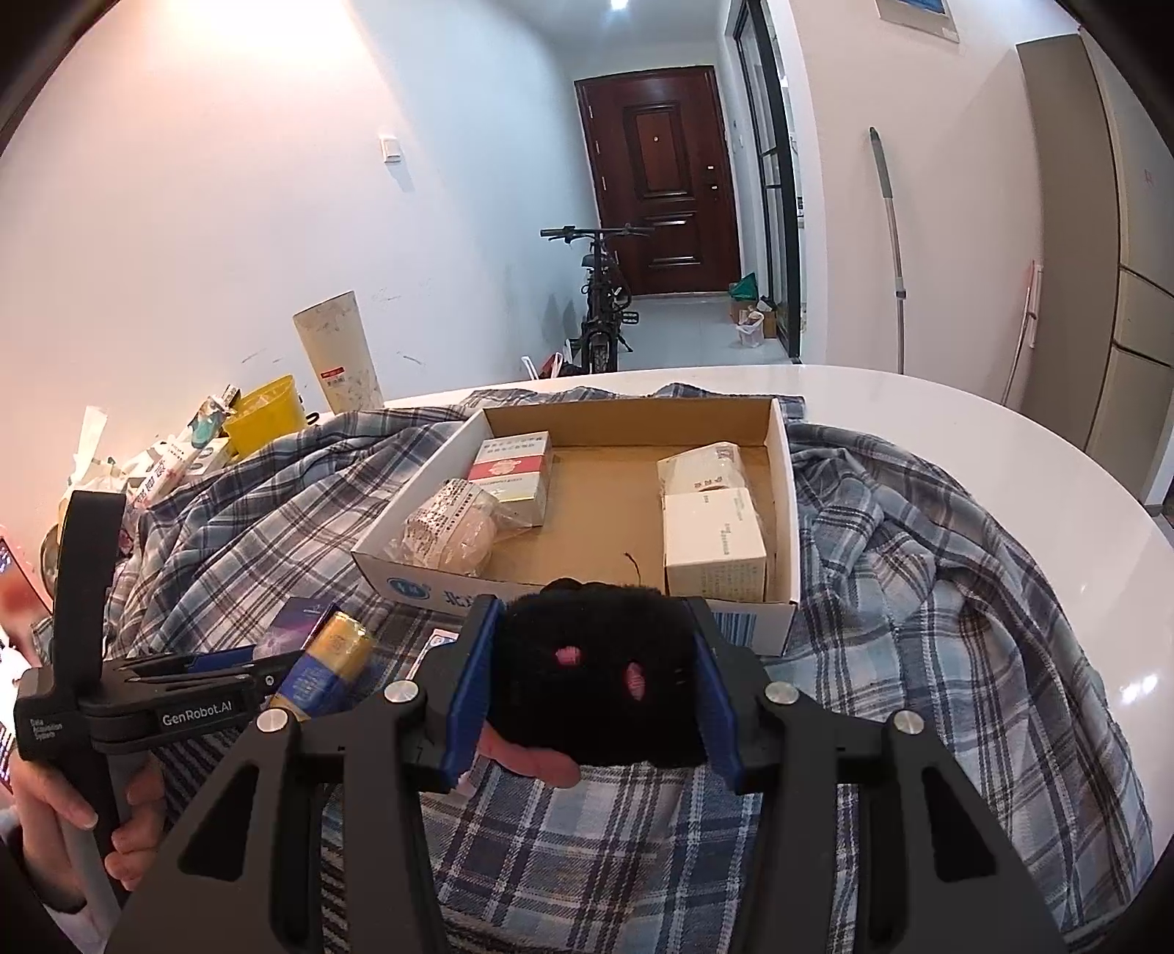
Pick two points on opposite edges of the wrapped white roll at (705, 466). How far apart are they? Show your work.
Actual size ≈ 5.5 cm
Endpoints: (658, 472), (743, 463)
Size in pixels = sqrt((743 - 658)^2 + (472 - 463)^2) = 85 px
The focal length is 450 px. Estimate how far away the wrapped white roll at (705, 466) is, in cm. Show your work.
Distance = focal length * actual size / size in pixels = 450 * 5.5 / 85 = 29.1 cm
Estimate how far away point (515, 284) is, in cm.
194.4
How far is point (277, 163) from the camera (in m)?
0.630
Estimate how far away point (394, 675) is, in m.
0.215
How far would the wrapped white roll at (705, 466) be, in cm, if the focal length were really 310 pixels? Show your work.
Distance = focal length * actual size / size in pixels = 310 * 5.5 / 85 = 20.1 cm
